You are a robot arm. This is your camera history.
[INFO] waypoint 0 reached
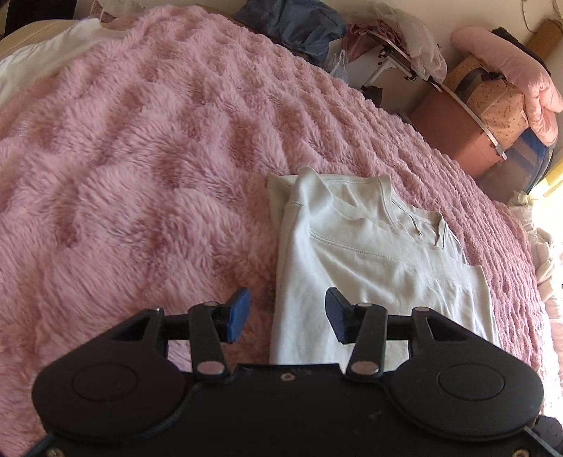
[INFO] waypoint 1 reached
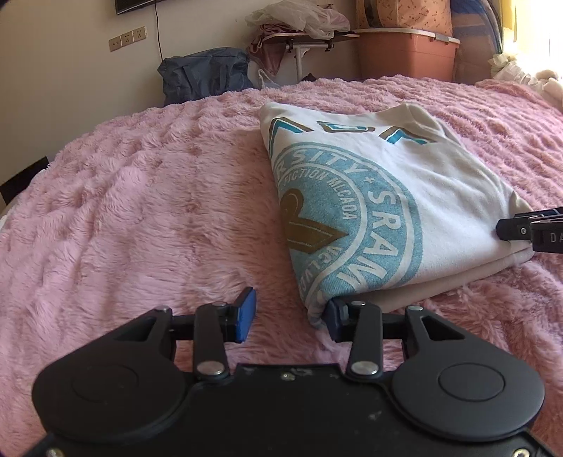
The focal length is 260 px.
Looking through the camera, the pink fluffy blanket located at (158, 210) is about 23.0 centimeters away.
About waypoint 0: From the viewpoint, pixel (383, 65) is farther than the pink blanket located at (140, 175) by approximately 98.1 centimeters.
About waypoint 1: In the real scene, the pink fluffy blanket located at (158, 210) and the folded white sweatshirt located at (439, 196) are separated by 24.4 centimeters, point to point.
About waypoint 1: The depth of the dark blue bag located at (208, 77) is 120.2 centimeters.
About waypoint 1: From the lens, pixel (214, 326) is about 7.9 centimeters away.
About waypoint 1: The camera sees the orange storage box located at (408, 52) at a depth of 98.3 centimeters.
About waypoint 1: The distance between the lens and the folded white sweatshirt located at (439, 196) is 16.8 centimeters.
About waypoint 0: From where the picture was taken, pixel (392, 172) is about 43.0 centimeters away.
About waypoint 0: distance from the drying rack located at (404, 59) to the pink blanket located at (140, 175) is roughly 142.5 centimeters
